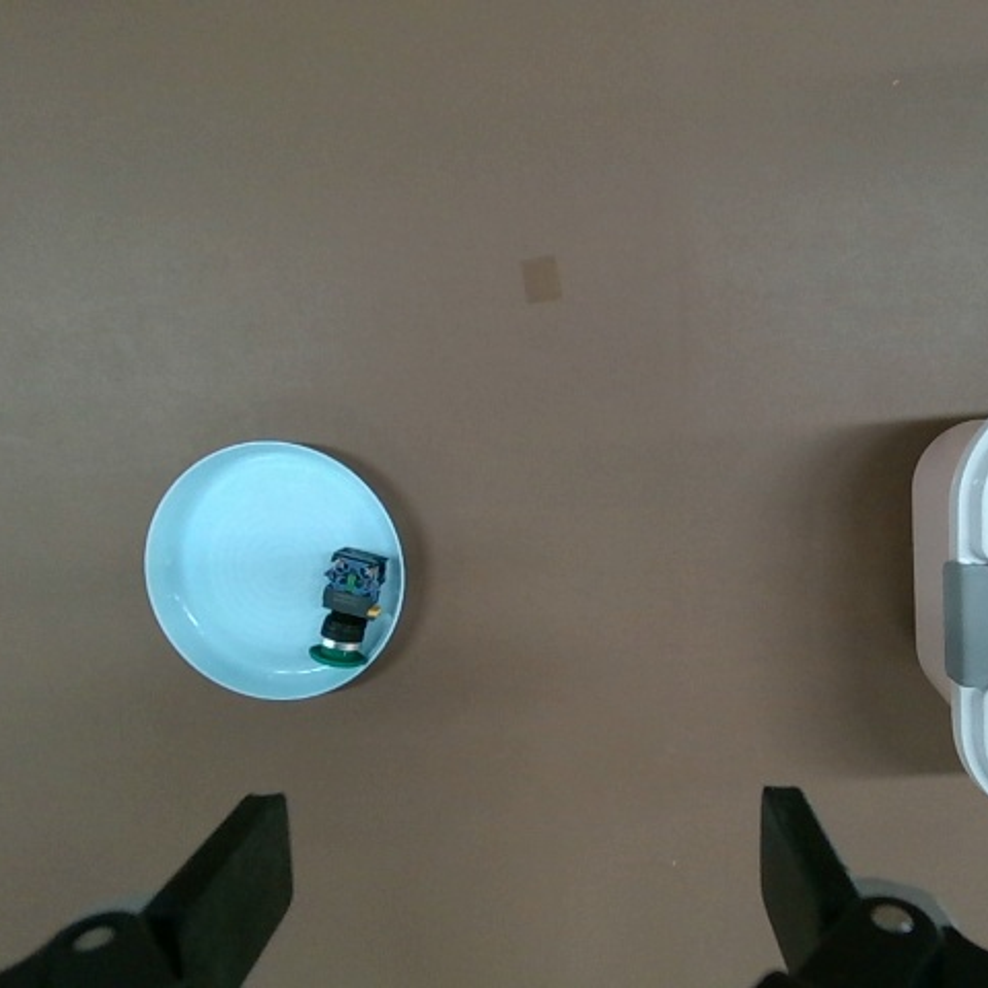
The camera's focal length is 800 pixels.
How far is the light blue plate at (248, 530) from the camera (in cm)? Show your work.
Physical span ~ 18.3 cm
Edge pixels: (273, 443), (273, 698)
Span in pixels = 698 - 443 = 255 px
Depth = focal length * physical span / span in pixels = 800 * 18.3 / 255 = 57.4 cm
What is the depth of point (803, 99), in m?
0.522
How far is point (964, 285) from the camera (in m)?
0.533
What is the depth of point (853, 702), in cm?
57.1
